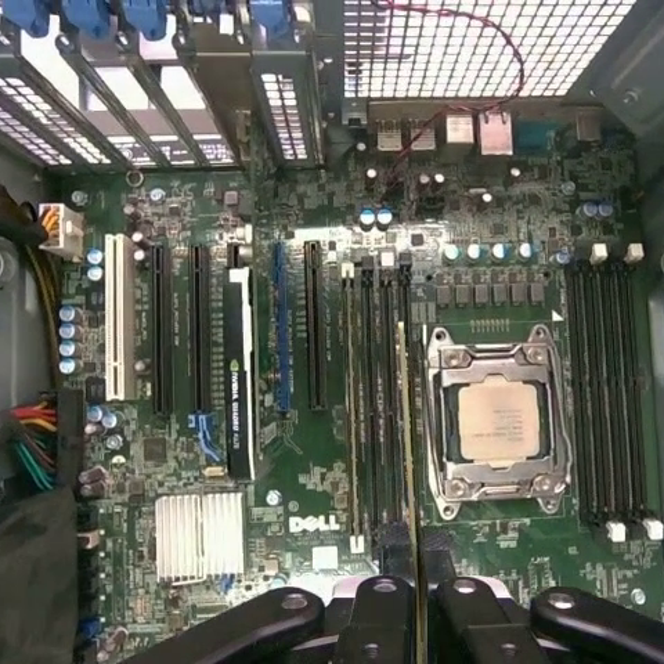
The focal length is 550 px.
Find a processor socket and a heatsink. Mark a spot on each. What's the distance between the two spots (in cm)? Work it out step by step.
Processor socket: at (497, 422), depth ≈ 29.2 cm
Heatsink: at (199, 536), depth ≈ 27.9 cm
Offset in the image plane ≈ 16.4 cm
Depth offset = 29.2 - 27.9 = 1.3 cm
Straight-line distance = sqrt(offset in the image plane^2 + depth offset^2) = sqrt(16.4^2 + 1.3^2) = 16.5 cm
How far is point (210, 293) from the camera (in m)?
0.294
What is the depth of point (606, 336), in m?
0.304
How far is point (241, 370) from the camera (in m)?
0.225
